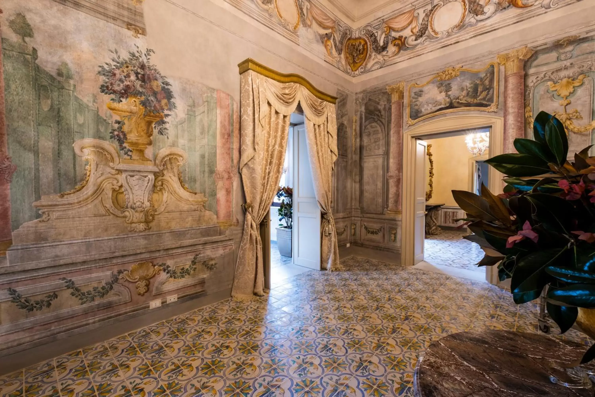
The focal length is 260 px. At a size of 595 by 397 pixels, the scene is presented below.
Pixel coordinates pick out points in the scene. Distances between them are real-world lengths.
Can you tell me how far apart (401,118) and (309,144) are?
1961mm

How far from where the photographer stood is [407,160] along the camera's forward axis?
4.97m

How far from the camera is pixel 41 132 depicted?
2.21m

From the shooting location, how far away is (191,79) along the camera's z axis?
309cm

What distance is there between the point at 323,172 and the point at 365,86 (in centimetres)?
227

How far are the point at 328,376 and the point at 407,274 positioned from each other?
2.96 m

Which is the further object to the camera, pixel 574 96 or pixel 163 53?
pixel 574 96

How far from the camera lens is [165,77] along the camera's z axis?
9.48 ft

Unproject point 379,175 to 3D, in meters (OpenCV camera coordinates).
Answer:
(1.65, -0.46, 5.36)

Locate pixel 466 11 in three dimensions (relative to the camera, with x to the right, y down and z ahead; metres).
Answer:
(2.74, -3.03, 4.27)

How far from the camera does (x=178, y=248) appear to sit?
3.03 metres

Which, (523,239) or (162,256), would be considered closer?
(523,239)

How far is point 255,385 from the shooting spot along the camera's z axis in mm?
1987

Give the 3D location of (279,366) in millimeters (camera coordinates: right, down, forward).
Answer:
(-150, 1401, 2207)

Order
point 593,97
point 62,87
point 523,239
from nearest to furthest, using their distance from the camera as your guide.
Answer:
point 523,239 < point 62,87 < point 593,97

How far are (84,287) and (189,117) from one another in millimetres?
2008

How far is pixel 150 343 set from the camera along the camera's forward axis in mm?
2525

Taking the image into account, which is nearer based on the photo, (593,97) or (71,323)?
(71,323)

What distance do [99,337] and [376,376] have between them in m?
2.56

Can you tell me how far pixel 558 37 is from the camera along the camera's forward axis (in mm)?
3559

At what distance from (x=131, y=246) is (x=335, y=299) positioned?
8.16ft

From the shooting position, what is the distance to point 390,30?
509 cm

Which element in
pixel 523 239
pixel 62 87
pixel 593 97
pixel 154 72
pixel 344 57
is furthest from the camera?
pixel 344 57
